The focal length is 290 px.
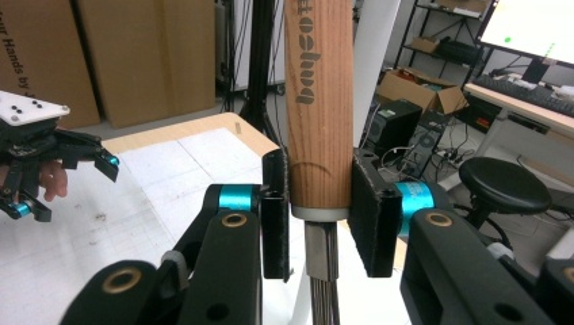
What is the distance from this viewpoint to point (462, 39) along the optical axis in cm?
278.8

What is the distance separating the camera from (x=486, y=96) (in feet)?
4.33

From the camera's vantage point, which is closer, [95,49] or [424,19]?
[95,49]

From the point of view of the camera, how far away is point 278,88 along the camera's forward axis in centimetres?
268.8

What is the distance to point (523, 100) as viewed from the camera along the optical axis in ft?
4.32

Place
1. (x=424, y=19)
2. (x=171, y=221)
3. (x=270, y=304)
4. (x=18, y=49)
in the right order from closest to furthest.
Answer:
1. (x=270, y=304)
2. (x=171, y=221)
3. (x=18, y=49)
4. (x=424, y=19)

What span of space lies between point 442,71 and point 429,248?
343.1cm

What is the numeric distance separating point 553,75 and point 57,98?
3302 mm

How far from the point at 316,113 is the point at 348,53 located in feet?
0.07

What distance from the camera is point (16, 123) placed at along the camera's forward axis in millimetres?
336

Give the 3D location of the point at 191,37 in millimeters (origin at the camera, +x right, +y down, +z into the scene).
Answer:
(-596, -798, 1851)

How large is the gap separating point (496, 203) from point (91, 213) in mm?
1193

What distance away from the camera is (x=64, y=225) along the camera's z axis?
466mm

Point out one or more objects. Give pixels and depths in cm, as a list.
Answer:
- wooden handle (318, 102): 8.8 cm

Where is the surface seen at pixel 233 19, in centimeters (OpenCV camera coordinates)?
(-26.8, -73.6, 149.9)

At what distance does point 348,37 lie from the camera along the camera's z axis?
0.09m

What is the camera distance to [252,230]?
0.07 metres

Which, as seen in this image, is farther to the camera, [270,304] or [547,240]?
[547,240]
